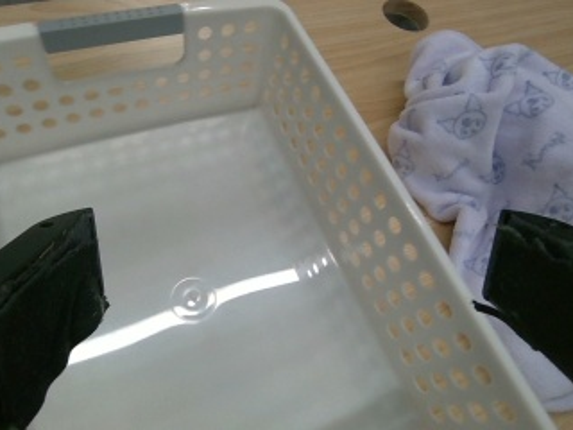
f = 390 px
Quick one: the spot at pixel (564, 47) nearer the lens than the spot at pixel (416, 242)?
nope
Checking: how far is the spot at pixel (11, 95) from my camera right now?
Along the camera's viewing axis, the spot at pixel (11, 95) is 20.7 cm out.
How far back from the lens is the spot at pixel (464, 42)?
In this image, the depth of the spot at pixel (464, 42) is roughly 31.6 cm.
Okay, the spot at pixel (486, 194) versus the spot at pixel (63, 169): which one's closer to the camera?
Comparing how far the spot at pixel (486, 194) and the spot at pixel (63, 169) are from the camera, the nearer is the spot at pixel (63, 169).
Give me the depth of the spot at pixel (400, 38).
The range from the camera to the spot at pixel (400, 38) is 38.3 cm.
How long would a straight line from the spot at pixel (400, 38) to the spot at pixel (416, 242) be?
A string stretched from the spot at pixel (400, 38) to the spot at pixel (416, 242) would measure 27.0 cm.
